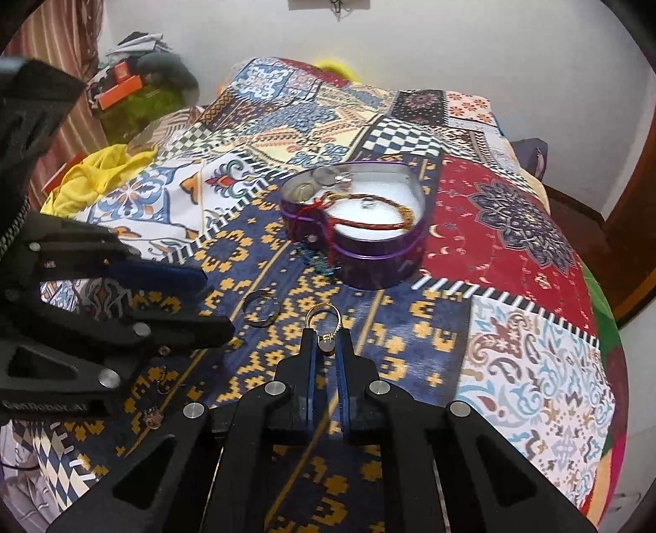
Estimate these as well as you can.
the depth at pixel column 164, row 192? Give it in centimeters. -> 19.4 cm
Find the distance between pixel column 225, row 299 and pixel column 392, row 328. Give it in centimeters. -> 9.8 cm
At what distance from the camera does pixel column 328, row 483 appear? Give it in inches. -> 3.0 in
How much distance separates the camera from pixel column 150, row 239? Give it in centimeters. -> 16.0 cm
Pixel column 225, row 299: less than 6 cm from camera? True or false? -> False
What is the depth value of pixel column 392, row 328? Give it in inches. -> 5.0 in
